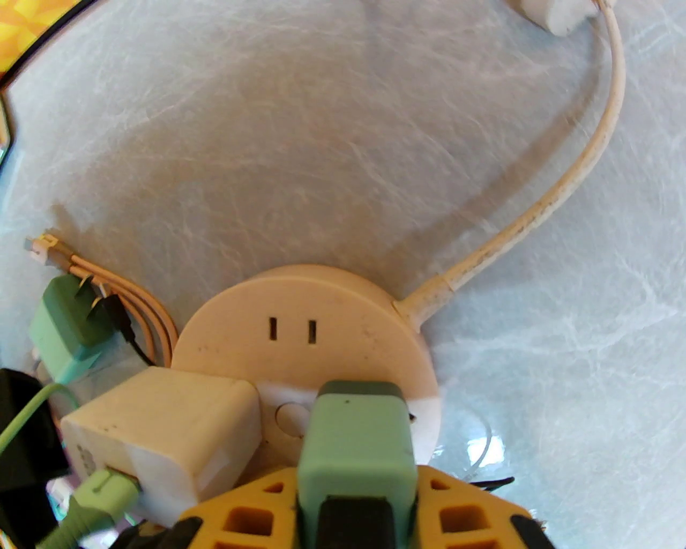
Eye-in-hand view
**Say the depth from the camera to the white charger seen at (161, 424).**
8.4 cm

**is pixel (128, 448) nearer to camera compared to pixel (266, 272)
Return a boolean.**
true

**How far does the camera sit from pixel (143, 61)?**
13.0 cm

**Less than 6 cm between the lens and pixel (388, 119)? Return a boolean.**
false

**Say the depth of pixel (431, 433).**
11.1 cm

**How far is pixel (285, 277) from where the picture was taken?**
10.6 cm

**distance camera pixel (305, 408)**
11.2 cm

